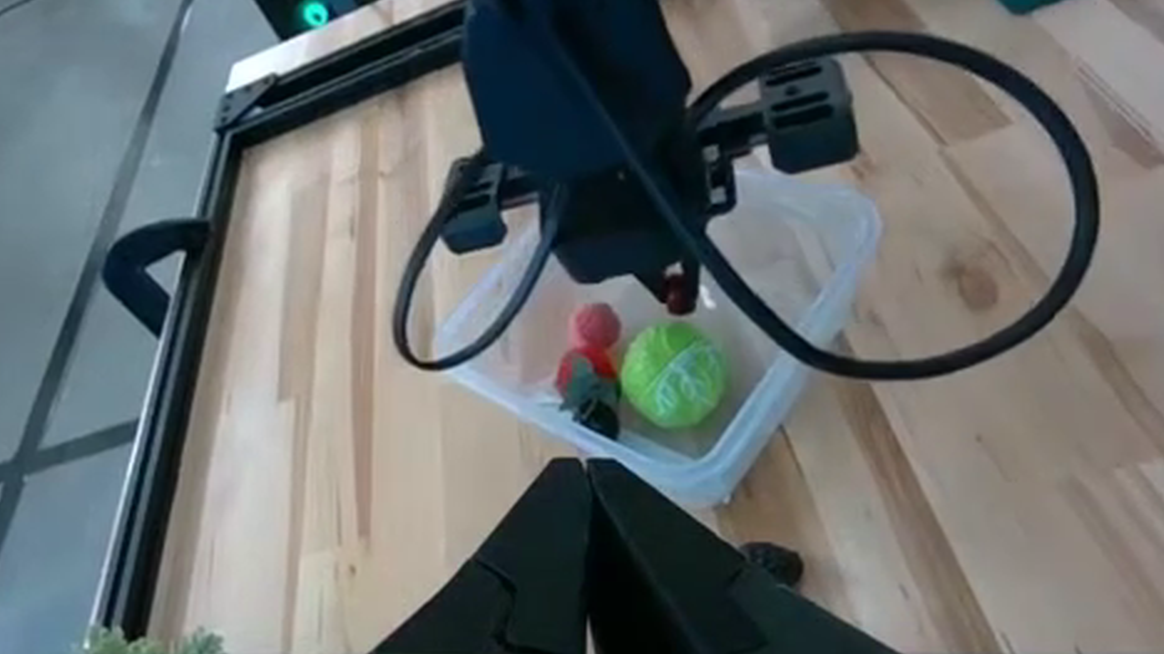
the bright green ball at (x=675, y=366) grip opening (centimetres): 5
